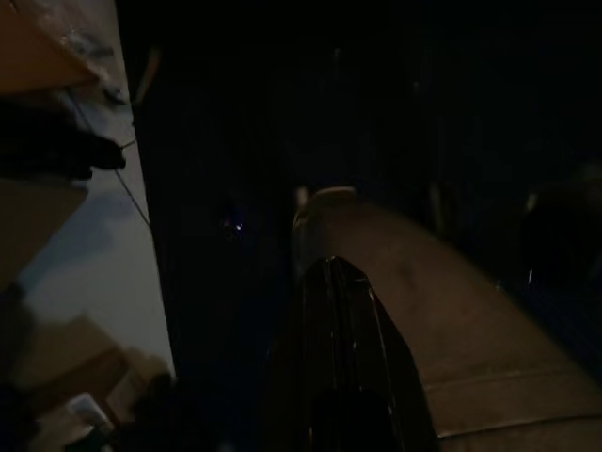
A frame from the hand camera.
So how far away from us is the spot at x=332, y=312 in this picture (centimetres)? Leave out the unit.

8

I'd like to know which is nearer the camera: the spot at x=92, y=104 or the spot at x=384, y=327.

spot at x=384, y=327

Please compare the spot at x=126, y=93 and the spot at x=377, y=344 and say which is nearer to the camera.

spot at x=377, y=344

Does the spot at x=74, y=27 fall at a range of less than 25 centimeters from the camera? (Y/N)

N

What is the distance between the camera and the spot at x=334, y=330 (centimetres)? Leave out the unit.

8

